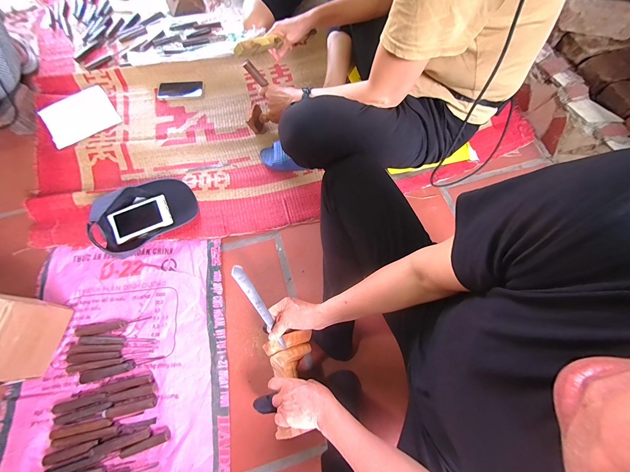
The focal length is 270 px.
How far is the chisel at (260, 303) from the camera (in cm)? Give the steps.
Endpoints: (233, 266), (285, 347)
Real size ~ 18.9 cm
Size in pixels = sqrt((285 - 233)**2 + (347 - 266)**2) = 96 px
Distance from the camera = focal length * real size / size in pixels = 270 * 18.9 / 96 = 53.2 cm
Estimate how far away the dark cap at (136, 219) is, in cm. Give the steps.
Endpoints: (89, 239), (190, 189)
Real size ~ 31.1 cm
Size in pixels = sqrt((190 - 89)**2 + (239 - 189)**2) = 113 px
Distance from the camera = focal length * real size / size in pixels = 270 * 31.1 / 113 = 74.3 cm
